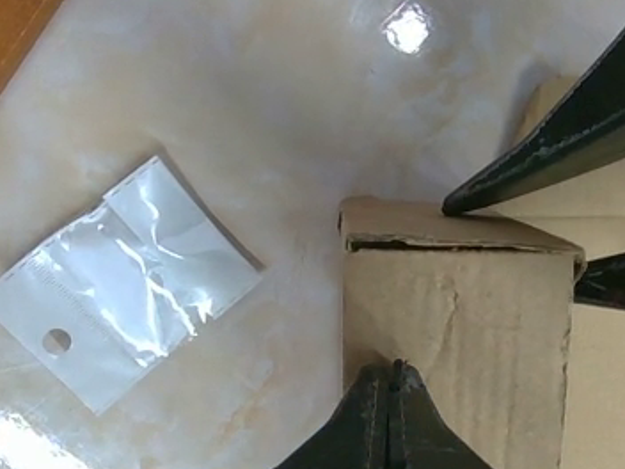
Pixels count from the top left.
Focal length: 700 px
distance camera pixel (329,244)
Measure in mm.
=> Pixel (329,244) sits about 234 mm away.
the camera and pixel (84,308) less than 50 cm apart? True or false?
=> True.
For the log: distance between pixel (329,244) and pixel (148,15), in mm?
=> Looks like 89 mm.
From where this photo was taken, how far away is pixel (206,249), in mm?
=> Maybe 223 mm.
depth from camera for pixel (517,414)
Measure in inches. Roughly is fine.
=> Somewhere near 6 in.
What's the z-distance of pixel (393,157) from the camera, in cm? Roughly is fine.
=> Somewhere near 23 cm.
